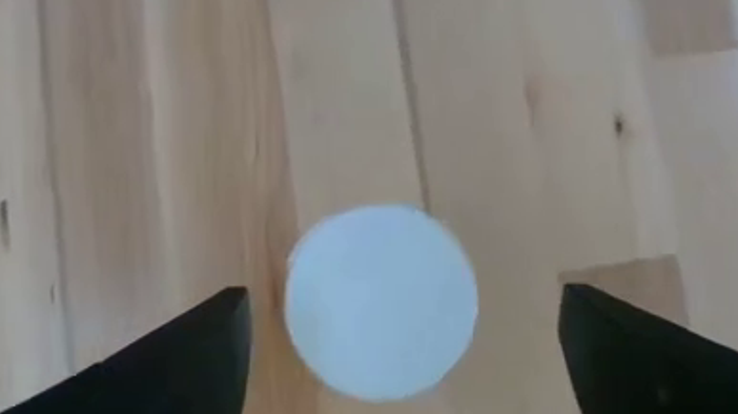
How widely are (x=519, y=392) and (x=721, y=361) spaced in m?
0.14

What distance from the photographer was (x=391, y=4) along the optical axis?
0.22m

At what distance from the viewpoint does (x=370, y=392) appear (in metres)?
0.14

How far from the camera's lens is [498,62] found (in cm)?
22.6

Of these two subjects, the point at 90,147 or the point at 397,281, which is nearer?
the point at 397,281

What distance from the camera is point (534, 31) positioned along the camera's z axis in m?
0.23

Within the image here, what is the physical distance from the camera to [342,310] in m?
0.14

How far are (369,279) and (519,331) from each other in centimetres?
9.1

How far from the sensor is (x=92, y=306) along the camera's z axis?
0.20 meters

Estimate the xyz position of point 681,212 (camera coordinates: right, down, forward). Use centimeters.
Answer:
(11.4, 0.2, 22.7)

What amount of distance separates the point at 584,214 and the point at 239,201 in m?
0.12

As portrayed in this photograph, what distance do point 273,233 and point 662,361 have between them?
146 millimetres

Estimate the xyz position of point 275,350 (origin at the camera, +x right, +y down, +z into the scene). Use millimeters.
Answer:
(-31, 47, 201)

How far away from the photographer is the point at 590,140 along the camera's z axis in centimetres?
22.6

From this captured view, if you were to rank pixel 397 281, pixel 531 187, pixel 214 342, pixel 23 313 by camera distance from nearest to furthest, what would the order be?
pixel 214 342 → pixel 397 281 → pixel 23 313 → pixel 531 187

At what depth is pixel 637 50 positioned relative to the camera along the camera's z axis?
0.23m

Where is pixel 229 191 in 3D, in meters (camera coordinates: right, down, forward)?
(-0.047, -0.005, 0.207)

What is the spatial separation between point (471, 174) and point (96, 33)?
13.8 centimetres

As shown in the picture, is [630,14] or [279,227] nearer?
[279,227]

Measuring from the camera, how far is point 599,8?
0.23 metres

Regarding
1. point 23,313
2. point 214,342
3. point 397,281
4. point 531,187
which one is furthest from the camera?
point 531,187

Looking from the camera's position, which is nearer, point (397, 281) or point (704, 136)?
point (397, 281)

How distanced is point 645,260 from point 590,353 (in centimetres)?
14.2
